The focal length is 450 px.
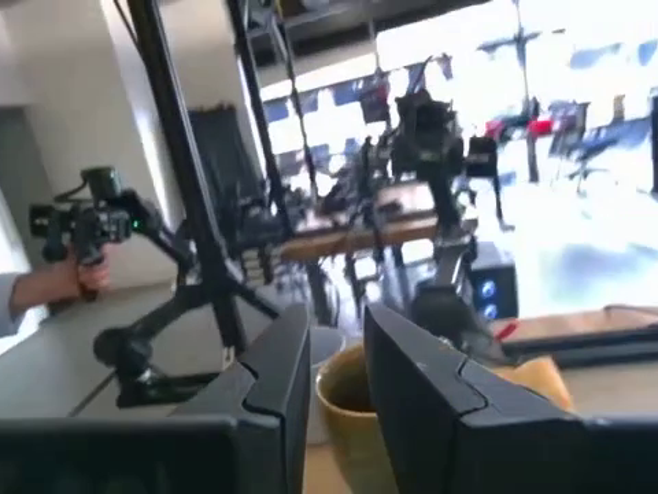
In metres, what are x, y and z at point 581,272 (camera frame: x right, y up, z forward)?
(1.778, -0.178, 3.212)

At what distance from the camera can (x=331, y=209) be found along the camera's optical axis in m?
2.013

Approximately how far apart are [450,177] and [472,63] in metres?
4.892

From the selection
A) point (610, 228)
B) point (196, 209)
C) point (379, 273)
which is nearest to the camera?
point (196, 209)

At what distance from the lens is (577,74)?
4.691m

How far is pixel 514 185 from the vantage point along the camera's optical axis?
488.2cm

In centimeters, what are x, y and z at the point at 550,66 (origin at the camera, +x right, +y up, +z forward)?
(230.1, 187.8, 472.5)

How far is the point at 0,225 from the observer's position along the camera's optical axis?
408.1 centimetres

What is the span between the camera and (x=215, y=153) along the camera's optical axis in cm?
508.4

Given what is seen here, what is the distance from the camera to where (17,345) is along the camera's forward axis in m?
4.036

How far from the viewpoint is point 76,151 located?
14.671 ft

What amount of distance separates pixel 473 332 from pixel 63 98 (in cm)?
497.9

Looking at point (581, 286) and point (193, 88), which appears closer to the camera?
point (581, 286)

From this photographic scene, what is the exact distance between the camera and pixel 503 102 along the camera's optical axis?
493.0cm

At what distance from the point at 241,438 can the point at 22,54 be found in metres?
5.643

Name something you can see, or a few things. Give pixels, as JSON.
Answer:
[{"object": "brown mug", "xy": [340, 398]}]

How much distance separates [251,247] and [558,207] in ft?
12.736

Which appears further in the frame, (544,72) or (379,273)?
(544,72)
